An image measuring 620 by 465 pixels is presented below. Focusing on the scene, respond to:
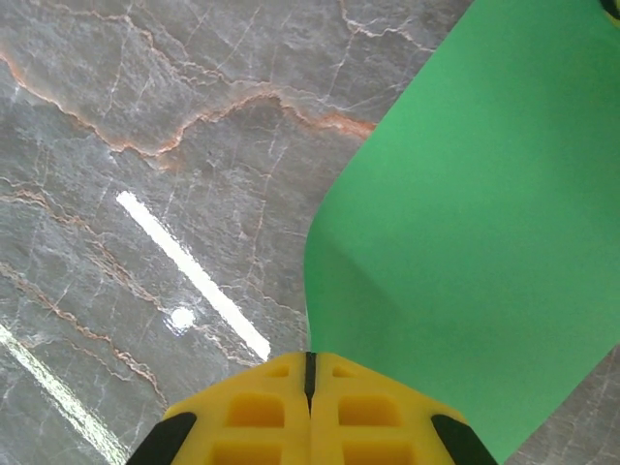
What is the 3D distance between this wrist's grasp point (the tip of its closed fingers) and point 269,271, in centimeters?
4.0

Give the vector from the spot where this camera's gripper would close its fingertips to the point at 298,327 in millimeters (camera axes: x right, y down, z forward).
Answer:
(-5, -3, 30)

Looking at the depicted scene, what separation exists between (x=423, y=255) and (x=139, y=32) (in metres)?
0.117

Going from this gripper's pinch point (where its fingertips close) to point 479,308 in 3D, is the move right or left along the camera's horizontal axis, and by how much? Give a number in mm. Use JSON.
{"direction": "right", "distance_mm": 49}

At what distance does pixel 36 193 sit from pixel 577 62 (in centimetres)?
17.7

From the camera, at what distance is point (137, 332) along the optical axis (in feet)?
0.429

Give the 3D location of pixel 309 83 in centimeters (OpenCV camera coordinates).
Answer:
(-0.1, -4.6, 11.9)

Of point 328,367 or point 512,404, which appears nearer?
point 328,367

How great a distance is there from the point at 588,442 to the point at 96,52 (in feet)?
0.660

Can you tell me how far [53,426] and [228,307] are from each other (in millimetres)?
82

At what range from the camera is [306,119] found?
0.392 ft

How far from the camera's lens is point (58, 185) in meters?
0.131

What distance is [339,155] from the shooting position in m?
0.119

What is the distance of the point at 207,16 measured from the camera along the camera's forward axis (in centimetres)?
12.1

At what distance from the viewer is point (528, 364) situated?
0.114 metres

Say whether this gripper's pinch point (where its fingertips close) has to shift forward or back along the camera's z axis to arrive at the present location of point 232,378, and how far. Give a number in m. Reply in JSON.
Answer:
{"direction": "back", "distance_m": 0.018}

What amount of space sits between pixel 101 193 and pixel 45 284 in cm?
4.0

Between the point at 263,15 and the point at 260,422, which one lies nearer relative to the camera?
the point at 260,422

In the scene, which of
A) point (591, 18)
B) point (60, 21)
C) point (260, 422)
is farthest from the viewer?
point (60, 21)

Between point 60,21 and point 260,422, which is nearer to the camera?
point 260,422

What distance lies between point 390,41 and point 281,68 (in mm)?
35

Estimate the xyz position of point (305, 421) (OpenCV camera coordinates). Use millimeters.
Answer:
(-1, 31, 61)

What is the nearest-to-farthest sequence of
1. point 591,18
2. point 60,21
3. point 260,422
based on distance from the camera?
point 260,422 → point 591,18 → point 60,21

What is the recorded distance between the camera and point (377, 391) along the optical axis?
0.070m

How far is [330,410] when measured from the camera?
65 millimetres

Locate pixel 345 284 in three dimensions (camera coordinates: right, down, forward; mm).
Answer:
(10, 17, 120)

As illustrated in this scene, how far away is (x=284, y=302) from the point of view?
0.124m
